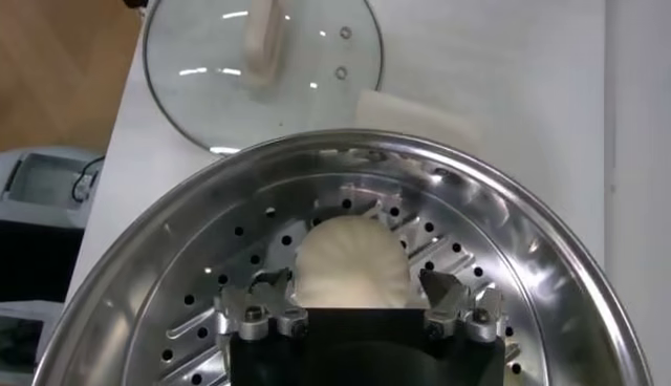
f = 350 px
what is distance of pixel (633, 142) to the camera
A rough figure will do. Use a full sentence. Pixel (633, 142) lies at roughly 45 cm from the camera.
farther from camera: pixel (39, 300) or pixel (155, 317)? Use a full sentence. Looking at pixel (39, 300) and pixel (155, 317), the one further back is pixel (39, 300).
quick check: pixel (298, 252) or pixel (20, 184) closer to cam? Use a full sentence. Pixel (298, 252) and pixel (20, 184) differ in depth, and the closer of them is pixel (298, 252).
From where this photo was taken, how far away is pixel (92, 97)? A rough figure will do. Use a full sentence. In camera coordinates, pixel (92, 97) has a depth of 113 cm.
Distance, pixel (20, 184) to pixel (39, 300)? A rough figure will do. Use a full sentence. The distance of pixel (20, 184) from pixel (39, 300) is about 31 cm.
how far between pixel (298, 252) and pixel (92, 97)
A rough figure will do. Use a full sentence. In the real scene, pixel (298, 252) and pixel (92, 97) are separated by 126 cm, point to point.
